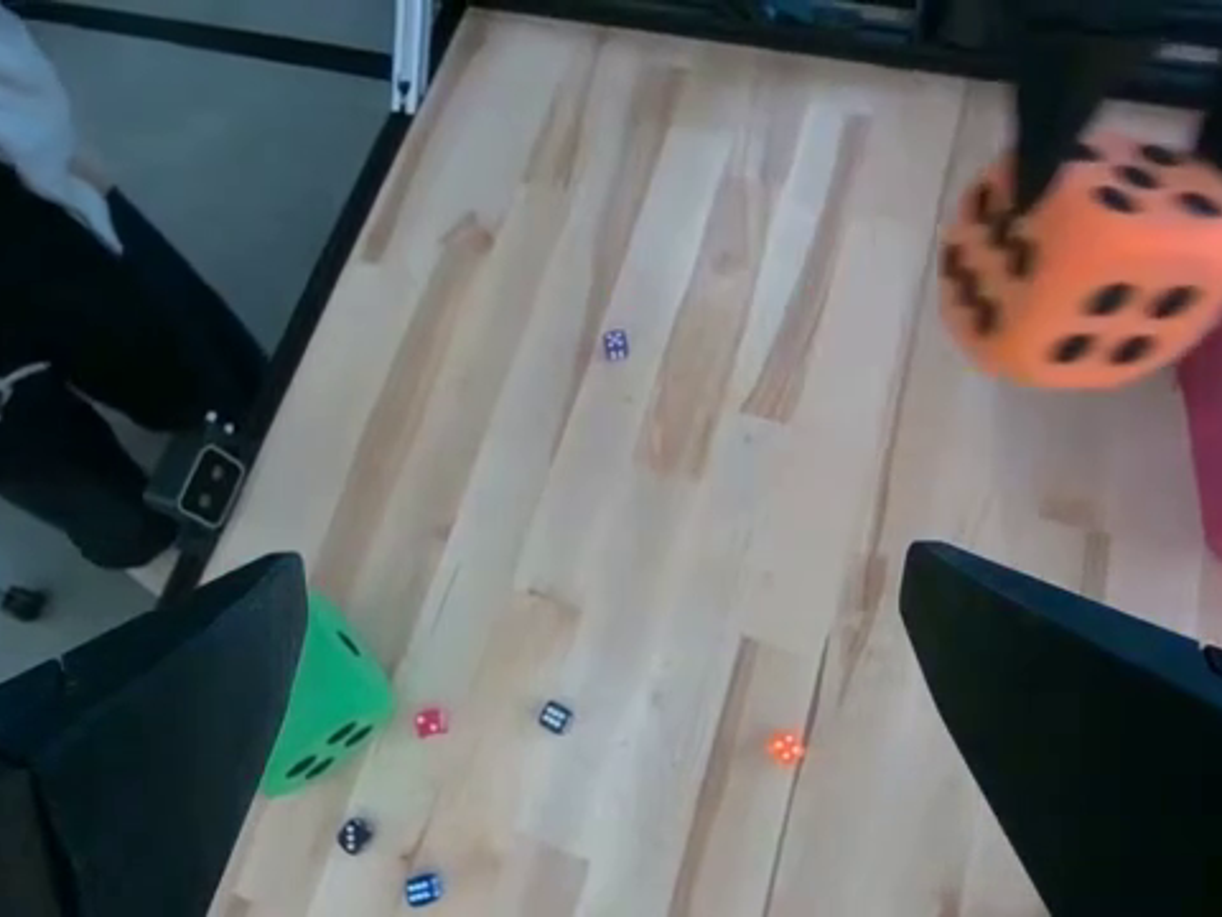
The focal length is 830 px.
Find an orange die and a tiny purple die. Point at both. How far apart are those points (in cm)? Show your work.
Orange die: pixel (1090, 284), depth: about 30.4 cm
Tiny purple die: pixel (614, 340), depth: about 52.9 cm
Gap across the image: about 15.7 cm
Depth gap = 52.9 - 30.4 = 22.5 cm
Straight-line distance = sqrt(gap across the image^2 + depth gap^2) = sqrt(15.7^2 + 22.5^2) = 27.4 cm
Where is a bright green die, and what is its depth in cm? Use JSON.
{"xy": [342, 701], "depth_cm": 41.9}
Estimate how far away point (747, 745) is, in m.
0.435
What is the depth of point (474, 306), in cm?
55.1
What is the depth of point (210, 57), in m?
1.826
